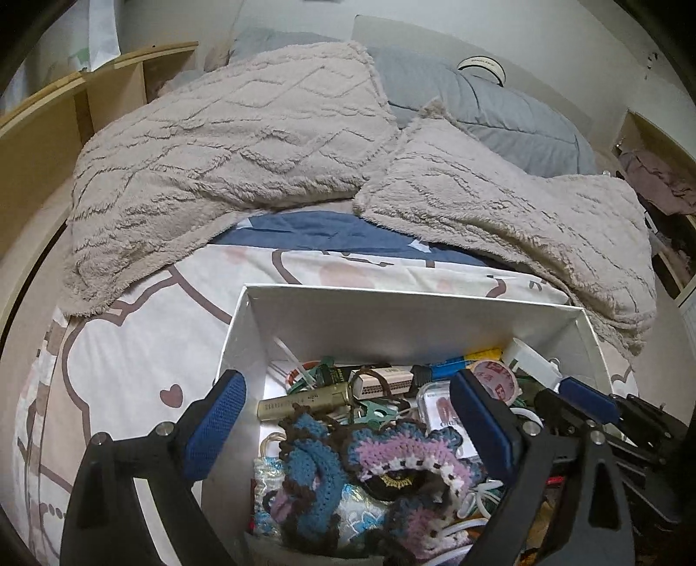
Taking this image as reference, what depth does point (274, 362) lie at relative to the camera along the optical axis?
0.243 m

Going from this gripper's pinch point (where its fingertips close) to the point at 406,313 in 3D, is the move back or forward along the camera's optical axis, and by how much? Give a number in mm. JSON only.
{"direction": "forward", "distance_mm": 55}

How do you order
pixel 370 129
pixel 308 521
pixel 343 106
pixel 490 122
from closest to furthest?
pixel 308 521 < pixel 343 106 < pixel 370 129 < pixel 490 122

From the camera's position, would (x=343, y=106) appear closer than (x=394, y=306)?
No

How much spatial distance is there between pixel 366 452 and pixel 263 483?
81 mm

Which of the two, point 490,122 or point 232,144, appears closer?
point 232,144

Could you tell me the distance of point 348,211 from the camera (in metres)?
0.370

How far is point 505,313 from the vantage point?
189 mm

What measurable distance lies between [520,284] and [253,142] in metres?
0.429

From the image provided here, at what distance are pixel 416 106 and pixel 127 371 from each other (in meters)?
0.726

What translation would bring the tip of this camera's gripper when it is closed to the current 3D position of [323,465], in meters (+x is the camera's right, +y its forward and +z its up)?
(-0.013, 0.006, -0.064)

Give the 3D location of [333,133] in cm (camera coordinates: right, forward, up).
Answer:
(-2.0, 39.1, 27.9)

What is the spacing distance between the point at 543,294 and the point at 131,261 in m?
0.553

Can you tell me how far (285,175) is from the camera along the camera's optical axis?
1.200 feet

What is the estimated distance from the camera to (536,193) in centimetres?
39.7

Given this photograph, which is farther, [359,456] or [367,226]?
[367,226]

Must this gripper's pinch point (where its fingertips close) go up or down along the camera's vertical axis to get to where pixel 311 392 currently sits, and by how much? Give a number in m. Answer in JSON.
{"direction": "down", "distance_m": 0.038}

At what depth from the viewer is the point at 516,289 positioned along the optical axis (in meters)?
0.299

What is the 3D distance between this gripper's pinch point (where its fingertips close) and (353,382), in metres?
0.081

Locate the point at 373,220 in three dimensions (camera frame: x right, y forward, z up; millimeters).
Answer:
(39, 357, 107)

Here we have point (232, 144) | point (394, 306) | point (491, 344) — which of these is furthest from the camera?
point (232, 144)

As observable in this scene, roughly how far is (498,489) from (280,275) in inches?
11.57

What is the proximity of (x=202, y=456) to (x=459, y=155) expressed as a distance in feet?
1.740

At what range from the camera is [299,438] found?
142mm

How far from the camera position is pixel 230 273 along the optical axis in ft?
0.958

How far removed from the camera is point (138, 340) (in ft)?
0.722

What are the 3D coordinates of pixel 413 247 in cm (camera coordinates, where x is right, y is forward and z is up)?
(9.3, 35.9, 7.2)
